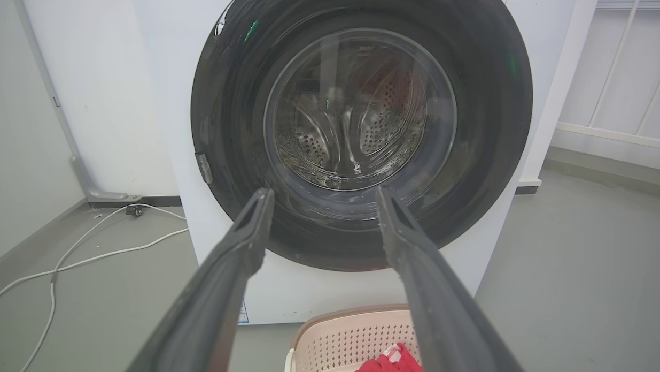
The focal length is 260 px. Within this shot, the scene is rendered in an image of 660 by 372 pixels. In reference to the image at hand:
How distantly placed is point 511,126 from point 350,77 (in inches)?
9.89

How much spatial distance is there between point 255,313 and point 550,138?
1303 mm

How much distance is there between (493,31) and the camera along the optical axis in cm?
31.9

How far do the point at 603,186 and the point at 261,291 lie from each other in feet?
5.61

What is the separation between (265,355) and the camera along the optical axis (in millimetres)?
590

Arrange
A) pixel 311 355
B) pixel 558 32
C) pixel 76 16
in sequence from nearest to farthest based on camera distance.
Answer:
pixel 558 32 → pixel 311 355 → pixel 76 16

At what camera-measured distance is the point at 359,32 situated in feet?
1.17

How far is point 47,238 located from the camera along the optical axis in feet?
3.06

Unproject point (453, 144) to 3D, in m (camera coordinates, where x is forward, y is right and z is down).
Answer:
(0.417, 0.197, -0.066)

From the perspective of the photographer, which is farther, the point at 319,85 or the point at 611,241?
the point at 611,241

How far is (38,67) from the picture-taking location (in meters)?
0.82

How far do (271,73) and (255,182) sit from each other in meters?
0.17

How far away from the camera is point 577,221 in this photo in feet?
3.35

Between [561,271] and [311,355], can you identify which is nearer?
[311,355]

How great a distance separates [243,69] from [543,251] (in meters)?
1.06

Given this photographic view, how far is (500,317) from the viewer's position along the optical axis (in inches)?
26.35

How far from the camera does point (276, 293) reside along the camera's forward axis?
57.3 centimetres

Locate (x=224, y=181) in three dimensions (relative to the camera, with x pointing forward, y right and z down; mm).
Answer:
(406, -163, -7)

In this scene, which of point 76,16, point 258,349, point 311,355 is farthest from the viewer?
point 76,16

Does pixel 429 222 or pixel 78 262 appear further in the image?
pixel 78 262

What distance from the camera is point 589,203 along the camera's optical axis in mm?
1138

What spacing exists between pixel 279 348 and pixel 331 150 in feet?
1.53

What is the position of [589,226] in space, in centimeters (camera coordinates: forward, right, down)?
(99.0, 101.5, 16.0)
